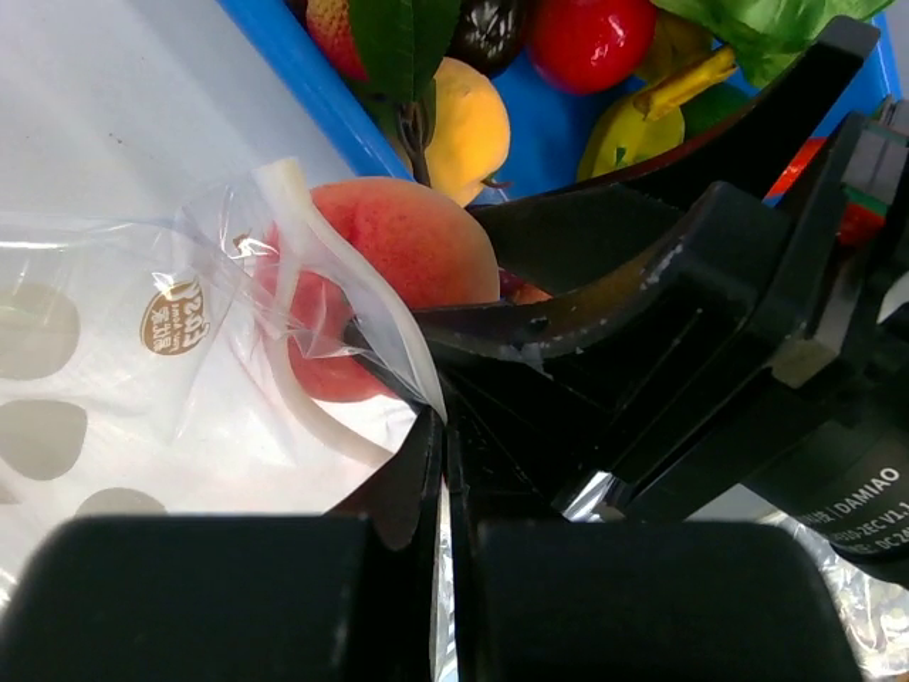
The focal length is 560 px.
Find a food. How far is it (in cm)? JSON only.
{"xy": [588, 43], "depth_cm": 30.6}
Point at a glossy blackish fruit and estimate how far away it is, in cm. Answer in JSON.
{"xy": [490, 34], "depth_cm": 29.0}
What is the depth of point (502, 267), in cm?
20.2
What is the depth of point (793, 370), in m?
0.079
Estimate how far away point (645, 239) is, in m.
0.159
